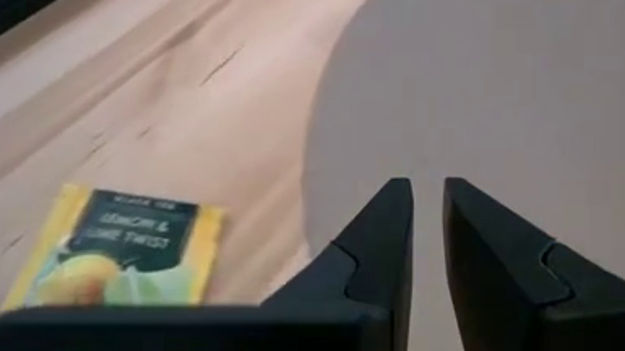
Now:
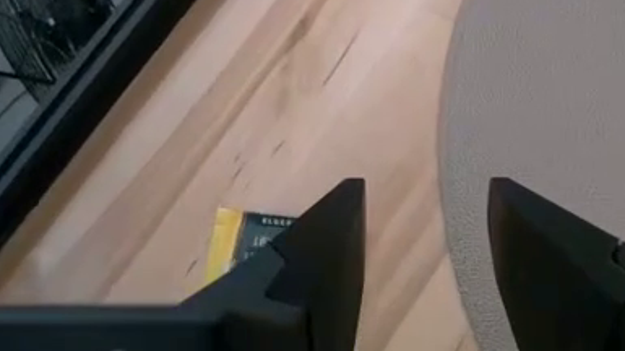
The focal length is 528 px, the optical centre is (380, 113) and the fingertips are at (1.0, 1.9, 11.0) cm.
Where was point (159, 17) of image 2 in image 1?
out of view
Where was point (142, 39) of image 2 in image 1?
[4, 6]
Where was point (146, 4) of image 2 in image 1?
out of view
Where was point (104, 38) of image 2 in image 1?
out of view
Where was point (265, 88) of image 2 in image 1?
[141, 76]
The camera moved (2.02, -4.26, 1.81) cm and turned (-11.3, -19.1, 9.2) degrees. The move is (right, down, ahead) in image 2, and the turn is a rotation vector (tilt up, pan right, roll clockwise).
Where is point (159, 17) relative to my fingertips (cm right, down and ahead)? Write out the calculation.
Same point in image 1: out of view, so can't triangulate
Depth ~ 25.8 cm
Right of the camera = (x - centre x) * depth / focal length = (159 - 380) * 25.8 / 528 = -10.8 cm
Down from the camera = (y - centre y) * depth / focal length = (17 - 113) * 25.8 / 528 = -4.7 cm
Offset = (right, down, depth) - fingertips = (-10.8, -4.7, 25.8) - (1.0, 1.9, 11.0) = (-11.8, -6.6, 14.8) cm
Between the fingers? no
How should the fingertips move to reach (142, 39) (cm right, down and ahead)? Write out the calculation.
Same point in image 1: (4, 6)
Lens distortion: small
Without the rotation = (4, 6) rotated by (11.3, 19.1, -9.2) degrees = (197, -39)
Parallax in y = -39 - 39 = -78 px
Pixels from centre = -39 - 113 = -152 px
Depth = (focal length * move down - pixels from centre * move ahead) / parallax = (528 * (-4.26) - (-152) * 1.81) / (-78) = (-2249.28 - (-275.12)) / (-78) = -1974.16 / (-78) = 25.3 cm
Right of the camera ~ -11.6 cm
Down from the camera ~ -3.6 cm
Offset = (right, down, depth) - fingertips = (-11.6, -3.6, 25.3) - (1.0, 1.9, 11.0) = (-12.6, -5.5, 14.3) cm
Between the fingers? no
